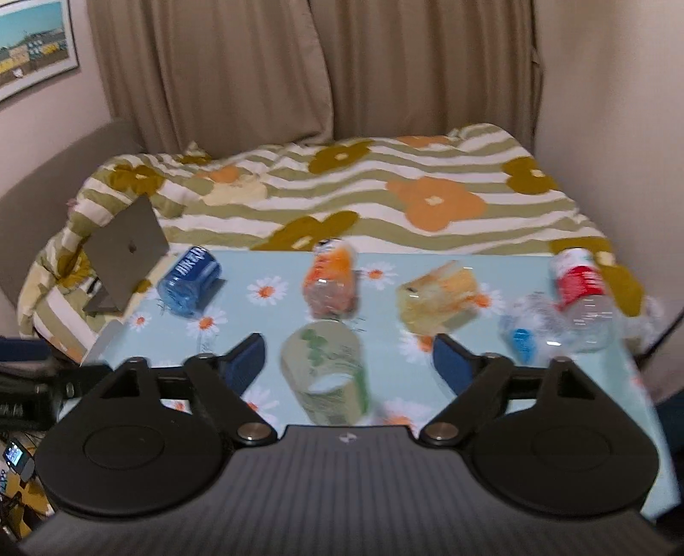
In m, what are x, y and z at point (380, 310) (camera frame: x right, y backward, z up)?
(0.041, -0.384, -0.055)

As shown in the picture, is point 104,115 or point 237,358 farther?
point 104,115

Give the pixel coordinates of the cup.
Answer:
(326,377)

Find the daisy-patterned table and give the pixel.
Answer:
(278, 316)

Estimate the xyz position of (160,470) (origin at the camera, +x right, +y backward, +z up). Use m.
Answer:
(-0.033, -0.040, -0.036)

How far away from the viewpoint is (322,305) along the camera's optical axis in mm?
372

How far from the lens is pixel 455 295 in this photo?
324 mm

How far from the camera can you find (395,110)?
1360 millimetres

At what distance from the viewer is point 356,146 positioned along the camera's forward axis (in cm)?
123.2

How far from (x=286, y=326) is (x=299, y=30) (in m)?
1.23

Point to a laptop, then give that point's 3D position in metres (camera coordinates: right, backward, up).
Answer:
(126, 252), at (-0.592, -0.712, 0.032)

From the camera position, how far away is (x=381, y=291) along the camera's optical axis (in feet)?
1.34

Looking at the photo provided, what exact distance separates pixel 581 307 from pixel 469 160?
93.4 centimetres

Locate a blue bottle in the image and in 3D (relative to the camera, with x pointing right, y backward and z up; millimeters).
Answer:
(190, 282), at (-210, -393, -23)

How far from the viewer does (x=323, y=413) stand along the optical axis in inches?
8.73

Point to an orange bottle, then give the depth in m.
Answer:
(331, 278), 0.358 m

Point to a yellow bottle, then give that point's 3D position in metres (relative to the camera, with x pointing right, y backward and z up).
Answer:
[440,294], at (0.097, -0.320, -0.031)

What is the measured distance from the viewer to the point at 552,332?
0.25 m

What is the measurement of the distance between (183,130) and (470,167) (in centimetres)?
148.2

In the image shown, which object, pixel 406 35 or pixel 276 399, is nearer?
pixel 276 399

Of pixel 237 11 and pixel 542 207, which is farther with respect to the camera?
pixel 237 11

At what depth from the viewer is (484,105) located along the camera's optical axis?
1311mm

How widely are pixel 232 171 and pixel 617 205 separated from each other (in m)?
1.39
